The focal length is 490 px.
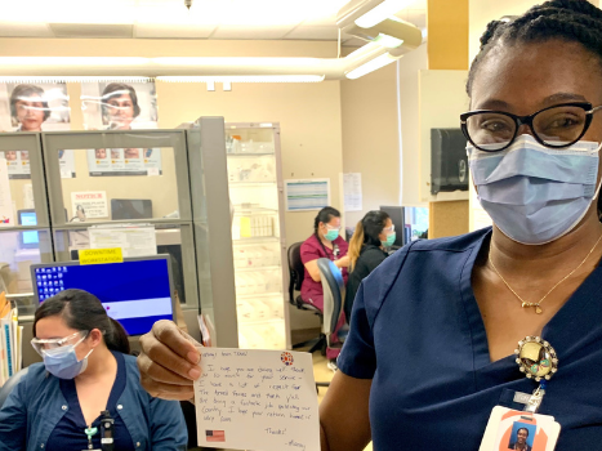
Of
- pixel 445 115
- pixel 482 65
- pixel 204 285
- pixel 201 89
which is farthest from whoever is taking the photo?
pixel 201 89

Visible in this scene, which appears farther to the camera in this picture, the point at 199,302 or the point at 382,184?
the point at 382,184

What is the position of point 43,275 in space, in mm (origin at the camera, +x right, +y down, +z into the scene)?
(-1237, 238, 2360)

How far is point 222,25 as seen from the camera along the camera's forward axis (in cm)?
450

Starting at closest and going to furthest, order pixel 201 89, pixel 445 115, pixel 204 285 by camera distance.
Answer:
pixel 445 115
pixel 204 285
pixel 201 89

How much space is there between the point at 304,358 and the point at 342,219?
4701mm

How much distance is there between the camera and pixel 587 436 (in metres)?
0.61

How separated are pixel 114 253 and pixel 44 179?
0.49 meters

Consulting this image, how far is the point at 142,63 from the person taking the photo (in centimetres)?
308

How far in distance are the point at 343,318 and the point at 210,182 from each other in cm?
189

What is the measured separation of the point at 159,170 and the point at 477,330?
7.78 ft

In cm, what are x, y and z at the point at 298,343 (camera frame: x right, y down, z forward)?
(-3, 124, 517)

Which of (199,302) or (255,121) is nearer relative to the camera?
(199,302)

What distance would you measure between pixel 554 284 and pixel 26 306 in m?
2.67

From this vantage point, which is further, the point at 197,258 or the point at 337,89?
the point at 337,89

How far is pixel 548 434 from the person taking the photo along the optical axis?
2.02 ft

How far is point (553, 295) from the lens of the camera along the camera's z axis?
0.72 meters

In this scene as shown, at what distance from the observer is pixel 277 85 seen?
5087 millimetres

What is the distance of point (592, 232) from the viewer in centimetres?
75

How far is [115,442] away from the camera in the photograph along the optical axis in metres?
1.75

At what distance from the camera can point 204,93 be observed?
195 inches

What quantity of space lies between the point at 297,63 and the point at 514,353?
296cm

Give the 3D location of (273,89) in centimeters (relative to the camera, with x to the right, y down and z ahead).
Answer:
(-28, -141, 509)
